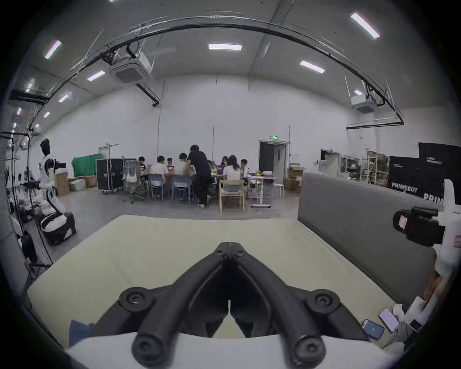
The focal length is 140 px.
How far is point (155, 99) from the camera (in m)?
4.565
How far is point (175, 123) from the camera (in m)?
5.379
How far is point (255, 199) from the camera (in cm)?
402.7
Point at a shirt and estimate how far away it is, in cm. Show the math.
Location: (197, 158)
Edges: (192, 151), (208, 176)
Apparent span = √((208 − 192)² + (176 − 151)²) = 30 px
Actual span ≈ 67.0 cm
Depth = focal length × actual span ÷ apparent span = 140 × 67.0 ÷ 30 = 312.7 cm
